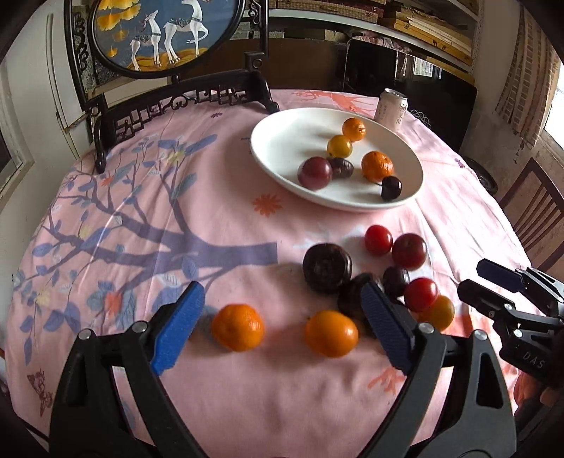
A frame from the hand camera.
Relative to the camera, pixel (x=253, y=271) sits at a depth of 19.4 centimeters.
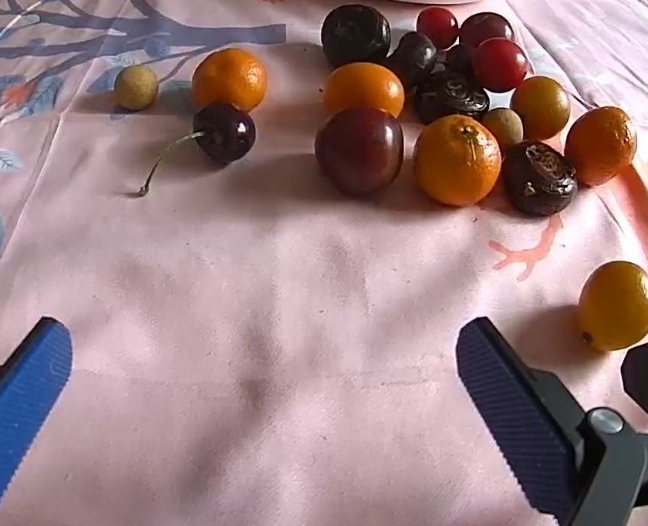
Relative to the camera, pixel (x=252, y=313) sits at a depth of 17.4 centimeters.
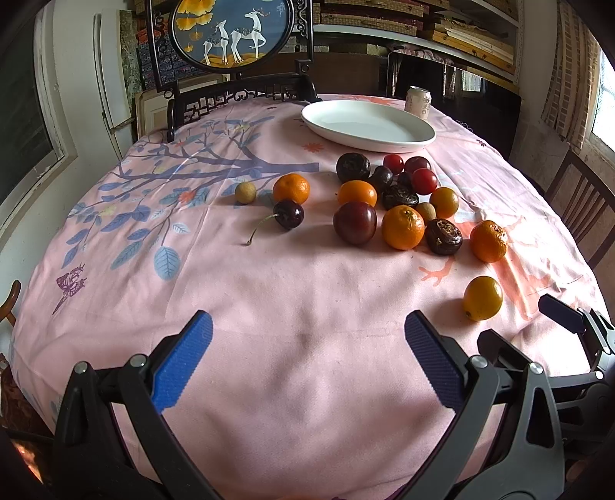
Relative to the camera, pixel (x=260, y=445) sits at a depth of 9.9 centimeters.
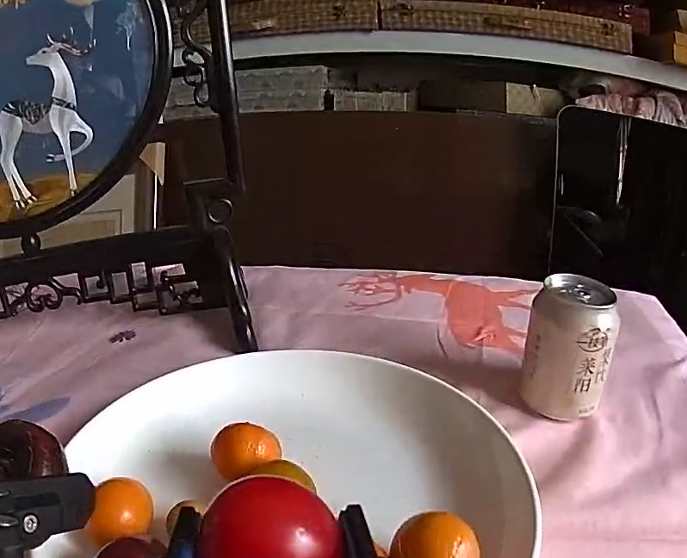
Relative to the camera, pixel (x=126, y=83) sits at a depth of 41.3 centimeters.
